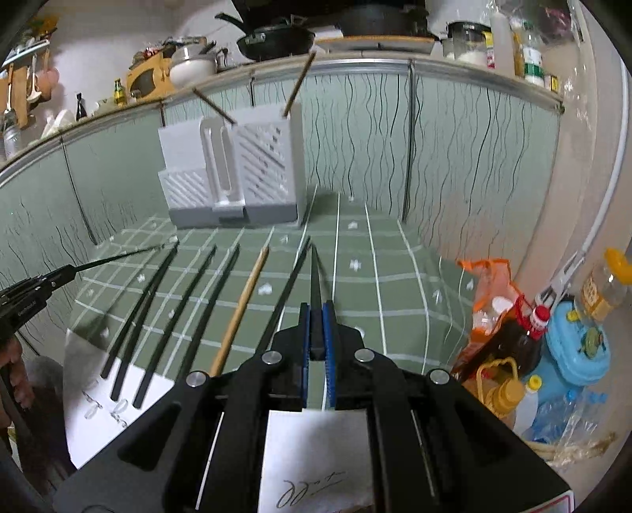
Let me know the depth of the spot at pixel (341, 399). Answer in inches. 2.6
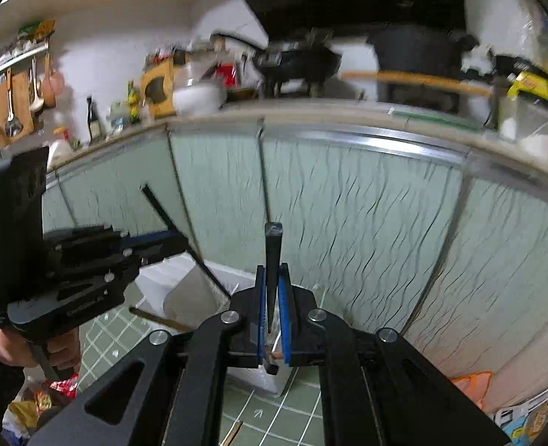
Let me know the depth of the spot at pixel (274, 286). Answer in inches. 4.4
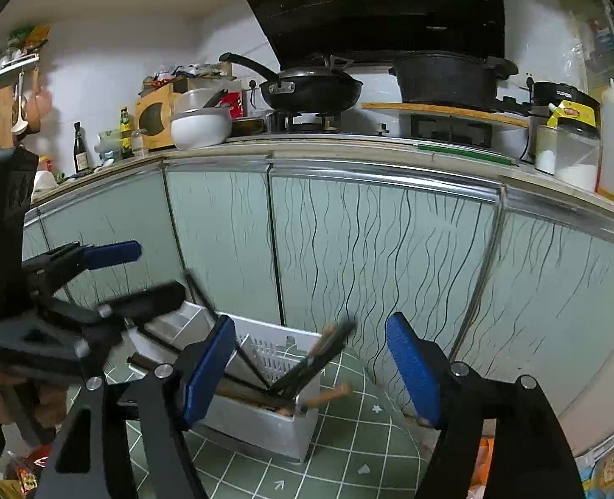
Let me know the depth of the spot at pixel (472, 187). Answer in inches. 13.4
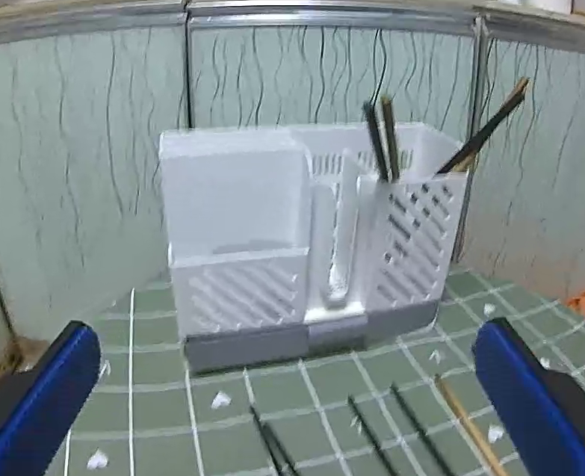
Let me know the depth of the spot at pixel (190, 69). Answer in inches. 25.3
